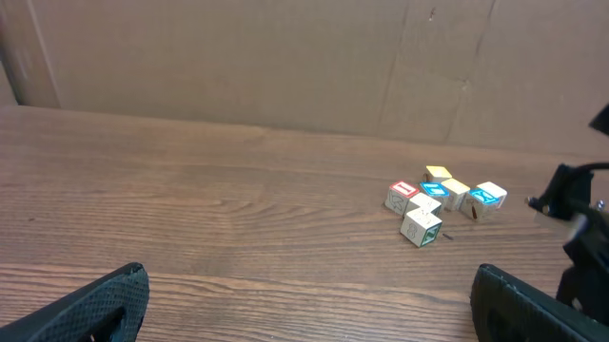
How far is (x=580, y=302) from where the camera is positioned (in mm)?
200

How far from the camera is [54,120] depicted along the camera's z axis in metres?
0.558

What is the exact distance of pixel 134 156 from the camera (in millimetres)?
475

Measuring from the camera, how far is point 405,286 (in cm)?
30.7

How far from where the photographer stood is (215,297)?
0.276 metres

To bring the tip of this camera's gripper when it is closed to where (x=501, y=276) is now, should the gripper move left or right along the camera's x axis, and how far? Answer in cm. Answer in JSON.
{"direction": "right", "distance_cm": 5.1}

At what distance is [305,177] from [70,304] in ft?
1.330

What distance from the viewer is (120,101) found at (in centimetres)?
61.9

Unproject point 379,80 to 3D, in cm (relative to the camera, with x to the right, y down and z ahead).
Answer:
(13.7, -17.2, 57.8)

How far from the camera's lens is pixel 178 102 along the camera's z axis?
0.614 meters

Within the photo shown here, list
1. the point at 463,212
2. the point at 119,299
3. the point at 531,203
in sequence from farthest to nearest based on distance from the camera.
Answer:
1. the point at 463,212
2. the point at 531,203
3. the point at 119,299

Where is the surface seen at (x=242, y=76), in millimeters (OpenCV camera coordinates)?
(-121, -181, 584)

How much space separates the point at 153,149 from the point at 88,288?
18.46 inches

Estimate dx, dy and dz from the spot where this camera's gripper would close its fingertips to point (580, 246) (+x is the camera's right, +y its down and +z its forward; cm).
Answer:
(16.7, 1.1, 9.0)

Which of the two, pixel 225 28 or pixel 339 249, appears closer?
pixel 339 249

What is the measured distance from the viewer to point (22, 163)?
0.429m

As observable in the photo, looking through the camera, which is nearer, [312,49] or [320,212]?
[320,212]

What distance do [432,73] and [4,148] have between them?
2.334ft

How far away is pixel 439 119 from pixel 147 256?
1.823ft

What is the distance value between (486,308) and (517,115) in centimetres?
66.4

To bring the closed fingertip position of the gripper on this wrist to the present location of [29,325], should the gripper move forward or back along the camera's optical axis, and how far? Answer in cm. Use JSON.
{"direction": "back", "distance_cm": 3.4}

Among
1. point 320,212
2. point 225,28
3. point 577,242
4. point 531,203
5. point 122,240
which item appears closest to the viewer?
point 577,242

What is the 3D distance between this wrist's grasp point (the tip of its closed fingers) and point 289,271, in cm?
22.5

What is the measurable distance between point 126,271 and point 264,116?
553 millimetres

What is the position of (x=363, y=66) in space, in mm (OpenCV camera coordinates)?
(107, -193, 567)

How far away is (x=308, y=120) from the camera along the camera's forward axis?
2.041ft

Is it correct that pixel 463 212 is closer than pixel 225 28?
Yes
